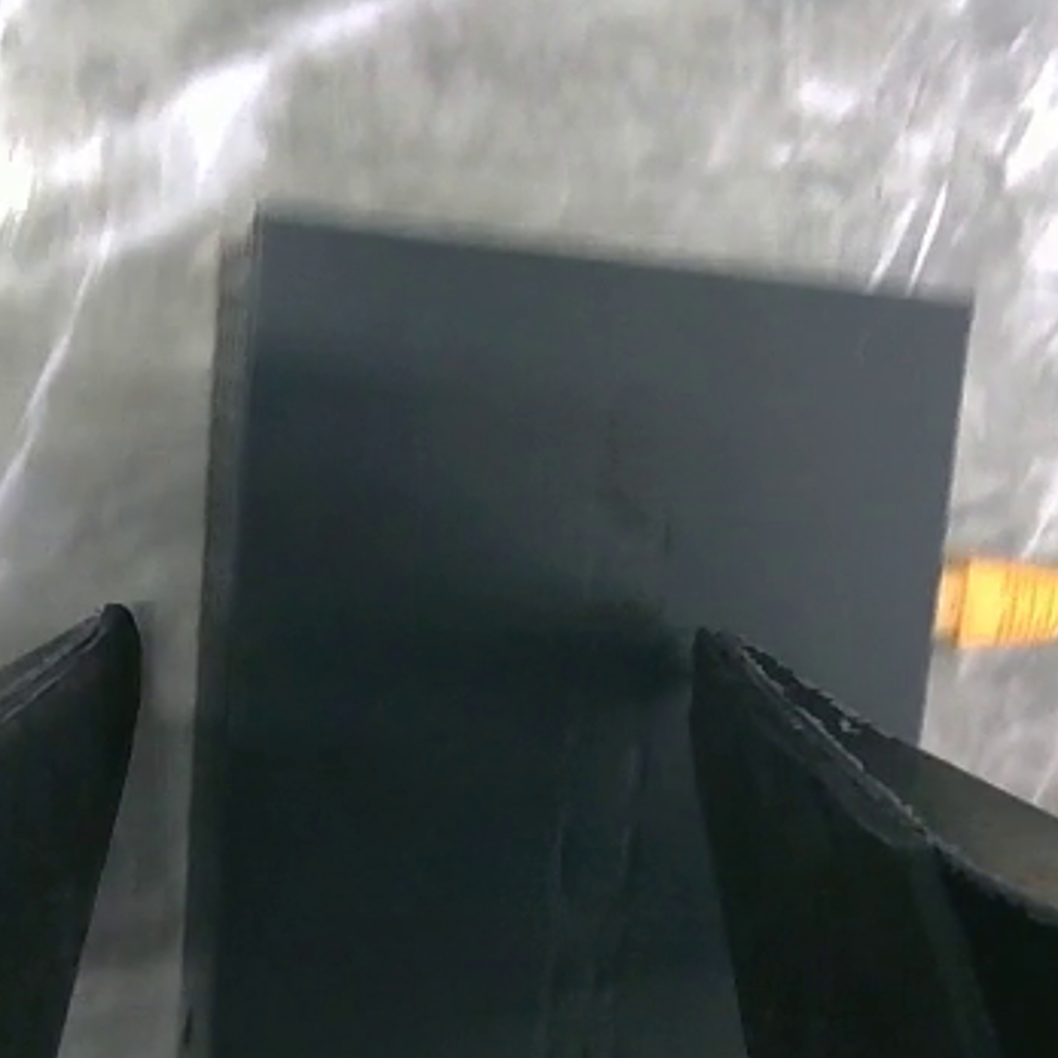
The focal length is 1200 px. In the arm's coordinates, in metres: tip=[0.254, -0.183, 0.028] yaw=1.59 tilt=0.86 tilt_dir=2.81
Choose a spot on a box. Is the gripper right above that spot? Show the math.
Box: pixel (556, 690)
Spot straight below the gripper: (411, 652)
Offset right in the picture ≈ 0.016 m
Offset up in the picture ≈ -0.004 m
Picture right, in the arm's axes = (cos(yaw), sin(yaw)) = (cos(1.59), sin(1.59)) = (-0.019, 1.000)
Picture up, in the arm's axes = (-sin(yaw), cos(yaw)) = (-1.000, -0.019)
Move = offset right · picture right + offset up · picture up = 0.016 · (-0.019, 1.000) + (-0.004) · (-1.000, -0.019) = (0.004, 0.016) m
Target = tip + move = (0.254, -0.183) + (0.004, 0.016) = (0.258, -0.167) m
Distance to move = √(0.004² + 0.016²) = 0.016 m
Lined up (within 0.02 m)? 0.016 < 0.02, so yes
